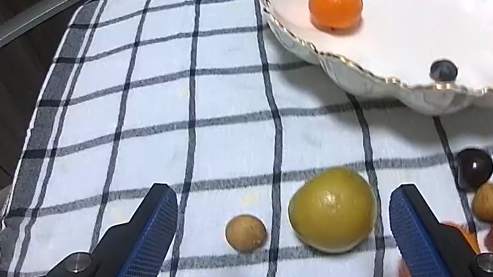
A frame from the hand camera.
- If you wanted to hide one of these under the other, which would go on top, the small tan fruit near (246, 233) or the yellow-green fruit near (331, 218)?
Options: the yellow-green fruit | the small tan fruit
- the yellow-green fruit
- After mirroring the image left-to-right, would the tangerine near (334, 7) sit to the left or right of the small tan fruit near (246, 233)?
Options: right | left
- left
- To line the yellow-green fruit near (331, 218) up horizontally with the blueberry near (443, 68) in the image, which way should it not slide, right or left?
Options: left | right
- left
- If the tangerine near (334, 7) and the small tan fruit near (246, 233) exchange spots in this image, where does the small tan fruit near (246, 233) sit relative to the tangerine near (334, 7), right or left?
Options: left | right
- right
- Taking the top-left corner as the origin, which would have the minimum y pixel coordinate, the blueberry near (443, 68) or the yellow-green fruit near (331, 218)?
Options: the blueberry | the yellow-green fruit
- the blueberry
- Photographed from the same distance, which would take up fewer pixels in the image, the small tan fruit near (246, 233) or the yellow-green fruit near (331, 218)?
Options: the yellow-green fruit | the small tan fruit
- the small tan fruit
